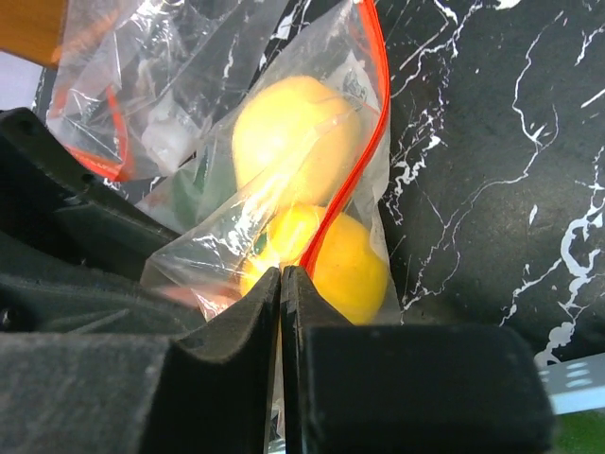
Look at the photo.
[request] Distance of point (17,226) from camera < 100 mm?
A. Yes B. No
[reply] B
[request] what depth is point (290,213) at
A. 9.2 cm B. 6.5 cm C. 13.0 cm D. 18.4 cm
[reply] D
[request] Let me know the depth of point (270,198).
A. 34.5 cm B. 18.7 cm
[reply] B
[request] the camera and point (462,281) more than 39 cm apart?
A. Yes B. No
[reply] B
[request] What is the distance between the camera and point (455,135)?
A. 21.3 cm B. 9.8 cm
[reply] A
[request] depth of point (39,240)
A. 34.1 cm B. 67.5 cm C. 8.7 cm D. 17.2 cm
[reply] D
